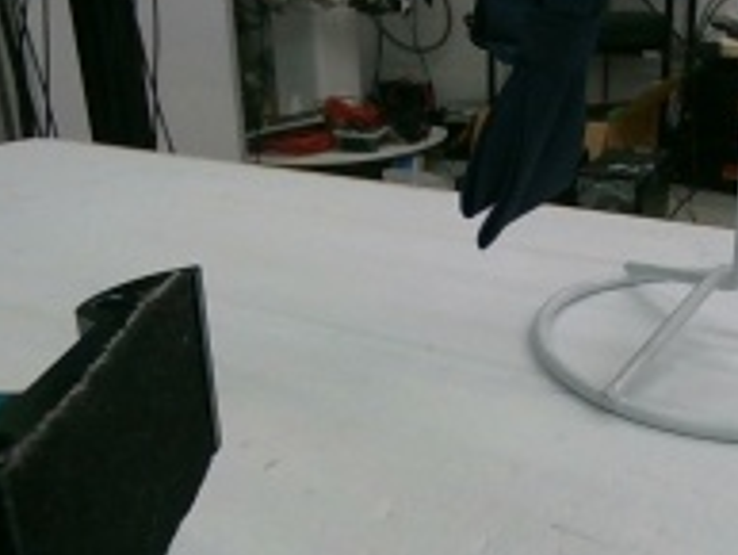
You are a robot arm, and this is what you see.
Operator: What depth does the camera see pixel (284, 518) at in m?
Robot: 0.220 metres
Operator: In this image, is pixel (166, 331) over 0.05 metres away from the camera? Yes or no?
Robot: yes
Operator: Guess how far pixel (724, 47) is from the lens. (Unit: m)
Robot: 1.320 metres
